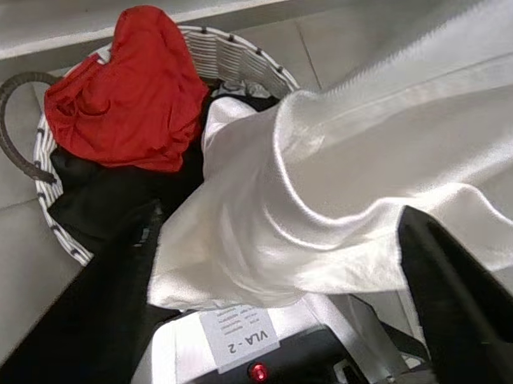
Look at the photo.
Out of the red cloth at (123, 105) and the laundry basket at (227, 59), which one is the farther away?
a. the red cloth b. the laundry basket
-> b
Does the red cloth at (123, 105) surpass 10 cm in width?
a. Yes b. No
-> a
